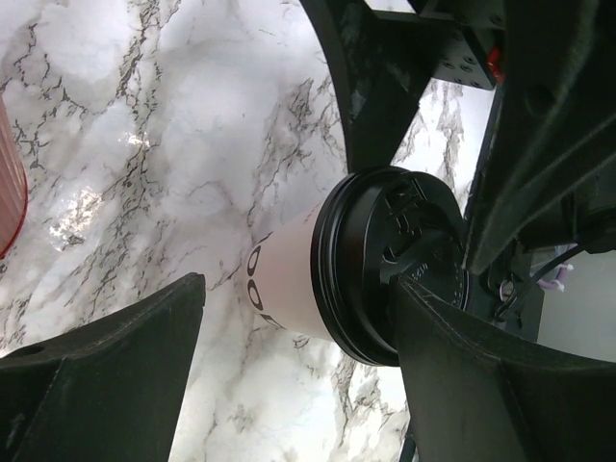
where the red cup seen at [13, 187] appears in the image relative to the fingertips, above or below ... Above.
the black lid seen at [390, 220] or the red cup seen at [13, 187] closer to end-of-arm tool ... The black lid.
